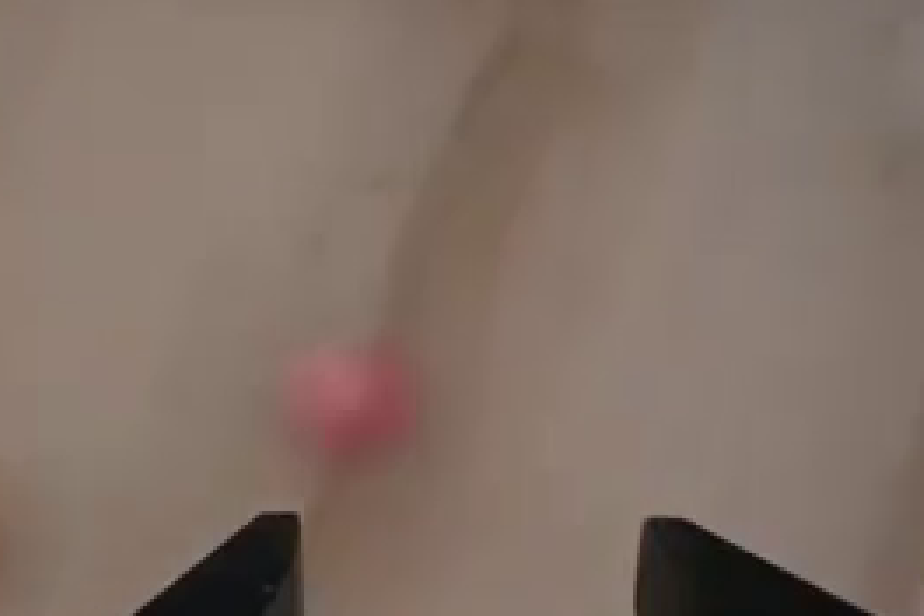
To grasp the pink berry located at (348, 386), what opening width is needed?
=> 2.9 centimetres
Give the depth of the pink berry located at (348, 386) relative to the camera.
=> 25.7 centimetres
